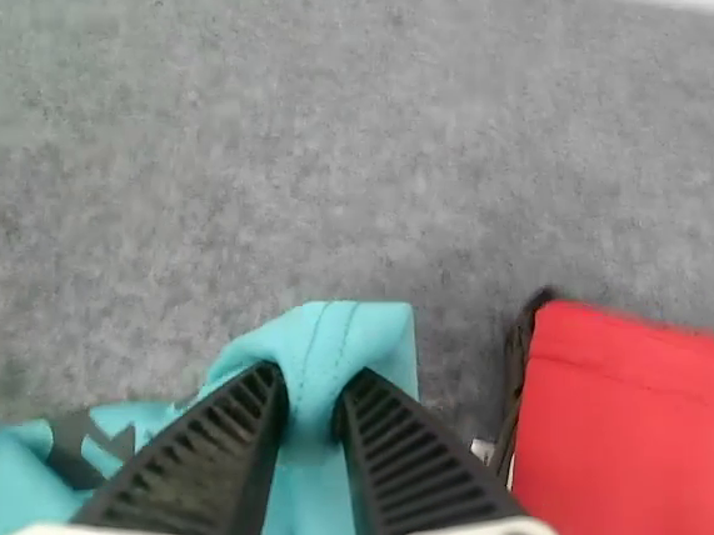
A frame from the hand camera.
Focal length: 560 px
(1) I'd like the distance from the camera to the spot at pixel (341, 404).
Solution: 0.121 m
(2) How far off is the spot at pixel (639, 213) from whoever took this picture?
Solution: 0.288 m
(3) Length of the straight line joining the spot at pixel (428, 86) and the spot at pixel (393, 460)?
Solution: 0.247 m
